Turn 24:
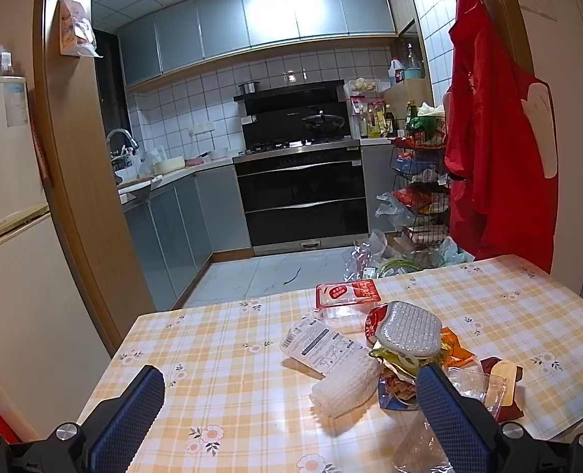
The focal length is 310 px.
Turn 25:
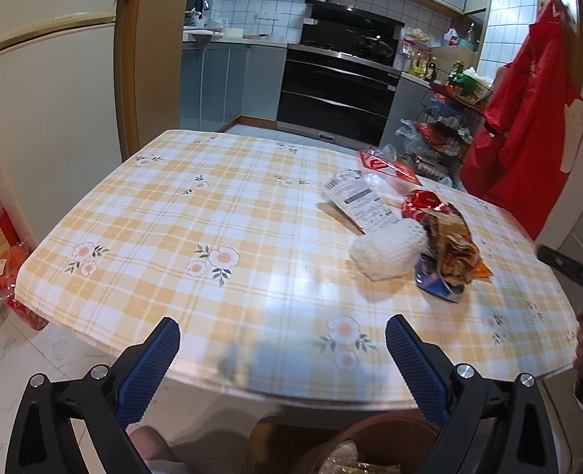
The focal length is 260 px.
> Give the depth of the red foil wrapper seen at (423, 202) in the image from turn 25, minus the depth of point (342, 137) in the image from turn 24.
-1.87 m.
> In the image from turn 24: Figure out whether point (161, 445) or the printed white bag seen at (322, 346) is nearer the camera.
Point (161, 445).
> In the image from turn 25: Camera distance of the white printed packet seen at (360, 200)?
~0.45 m.
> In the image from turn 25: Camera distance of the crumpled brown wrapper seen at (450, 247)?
~0.29 m.
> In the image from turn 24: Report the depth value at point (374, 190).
~2.19 m.
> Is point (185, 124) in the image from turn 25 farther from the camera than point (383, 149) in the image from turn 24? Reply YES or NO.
NO.
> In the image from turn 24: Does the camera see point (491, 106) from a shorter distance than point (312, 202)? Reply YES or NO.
YES.
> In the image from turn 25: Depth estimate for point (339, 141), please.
~2.10 m.
